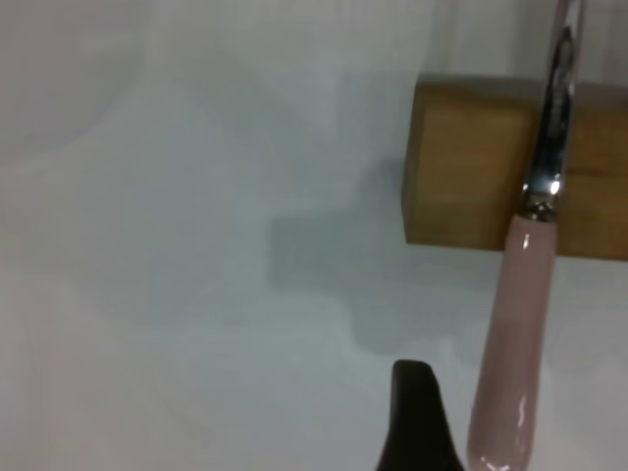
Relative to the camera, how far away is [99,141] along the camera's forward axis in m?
0.165

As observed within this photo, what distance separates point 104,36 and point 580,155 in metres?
0.119

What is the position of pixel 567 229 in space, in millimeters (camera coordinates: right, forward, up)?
(59, 137, 3)

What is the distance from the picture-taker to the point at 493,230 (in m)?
0.139

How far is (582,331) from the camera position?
174 millimetres

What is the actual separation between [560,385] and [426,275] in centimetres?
5.5

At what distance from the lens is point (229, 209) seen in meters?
0.169

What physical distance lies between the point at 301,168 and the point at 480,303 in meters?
0.065

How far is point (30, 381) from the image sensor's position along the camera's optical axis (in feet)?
0.655

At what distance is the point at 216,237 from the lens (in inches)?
6.82

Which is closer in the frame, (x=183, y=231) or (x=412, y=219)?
(x=412, y=219)

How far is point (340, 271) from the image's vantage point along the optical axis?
0.174 meters

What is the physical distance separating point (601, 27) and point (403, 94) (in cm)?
4.8

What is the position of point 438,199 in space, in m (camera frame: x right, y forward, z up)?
(0.030, 0.139, 0.010)

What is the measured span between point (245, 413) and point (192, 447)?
0.080 feet

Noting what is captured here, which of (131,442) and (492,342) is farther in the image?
(131,442)

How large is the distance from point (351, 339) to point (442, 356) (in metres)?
0.028

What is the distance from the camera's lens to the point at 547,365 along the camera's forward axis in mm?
179

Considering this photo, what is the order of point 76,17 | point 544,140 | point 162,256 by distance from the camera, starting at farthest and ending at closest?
point 162,256 > point 76,17 > point 544,140

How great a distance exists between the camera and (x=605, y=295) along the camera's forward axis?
169 millimetres

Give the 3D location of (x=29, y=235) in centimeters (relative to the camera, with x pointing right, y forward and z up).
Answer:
(-8.3, 17.8, 0.1)

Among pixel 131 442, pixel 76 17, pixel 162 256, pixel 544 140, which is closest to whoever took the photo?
pixel 544 140
